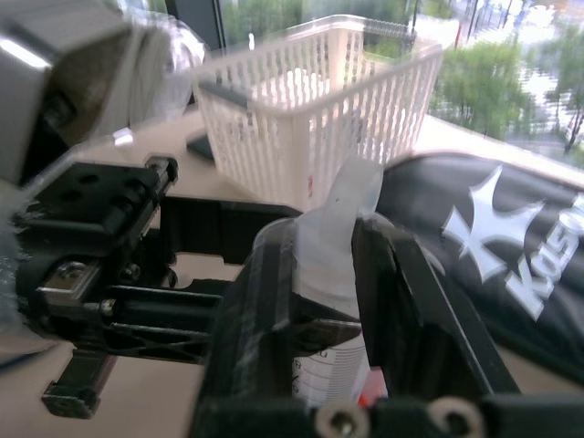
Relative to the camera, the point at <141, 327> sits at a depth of 9.6 cm.
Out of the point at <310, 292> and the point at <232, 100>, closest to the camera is the point at <310, 292>.
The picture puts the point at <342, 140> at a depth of 26.4 cm.
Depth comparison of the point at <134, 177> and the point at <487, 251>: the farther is the point at <487, 251>.
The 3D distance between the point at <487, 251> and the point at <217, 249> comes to 18.6 cm.
